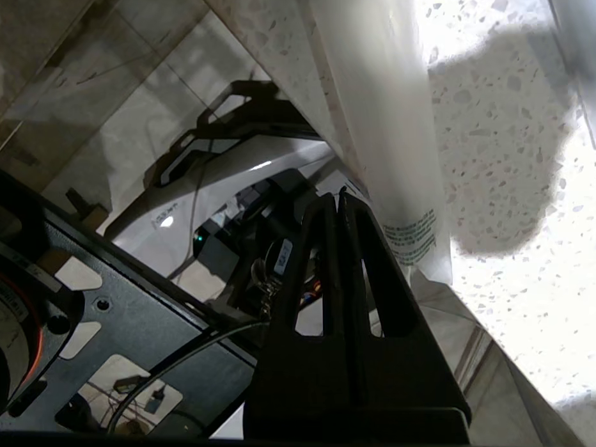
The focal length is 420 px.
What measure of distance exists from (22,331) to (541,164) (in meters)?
0.248

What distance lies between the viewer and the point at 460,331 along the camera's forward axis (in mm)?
1385

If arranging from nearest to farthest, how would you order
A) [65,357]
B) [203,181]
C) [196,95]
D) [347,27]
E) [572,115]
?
[347,27]
[572,115]
[65,357]
[203,181]
[196,95]

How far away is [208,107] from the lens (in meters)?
1.060

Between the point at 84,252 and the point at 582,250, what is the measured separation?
9.88 inches

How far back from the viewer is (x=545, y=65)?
144 millimetres

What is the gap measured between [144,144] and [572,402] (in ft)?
3.588

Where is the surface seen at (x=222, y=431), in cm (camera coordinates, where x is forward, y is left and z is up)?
(27.3, 5.0, -13.8)

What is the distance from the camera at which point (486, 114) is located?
0.155 metres

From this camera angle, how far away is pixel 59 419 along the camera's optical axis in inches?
10.30

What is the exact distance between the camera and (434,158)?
152 millimetres

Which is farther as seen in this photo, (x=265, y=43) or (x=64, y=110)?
(x=64, y=110)

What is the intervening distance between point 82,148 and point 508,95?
3.868ft

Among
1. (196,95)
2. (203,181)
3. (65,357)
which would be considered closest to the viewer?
(65,357)

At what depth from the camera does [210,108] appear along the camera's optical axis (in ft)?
3.484

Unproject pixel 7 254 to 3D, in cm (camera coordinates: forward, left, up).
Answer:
(21.5, 15.0, -1.6)

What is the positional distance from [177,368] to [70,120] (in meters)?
1.029

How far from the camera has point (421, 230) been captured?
155 mm

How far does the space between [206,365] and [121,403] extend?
0.058m

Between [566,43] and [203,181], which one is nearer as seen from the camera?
[566,43]

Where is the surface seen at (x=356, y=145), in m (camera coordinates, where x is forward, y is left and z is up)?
(0.150, -0.021, 0.028)

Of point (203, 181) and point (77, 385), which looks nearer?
point (77, 385)

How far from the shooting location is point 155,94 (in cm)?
104.7
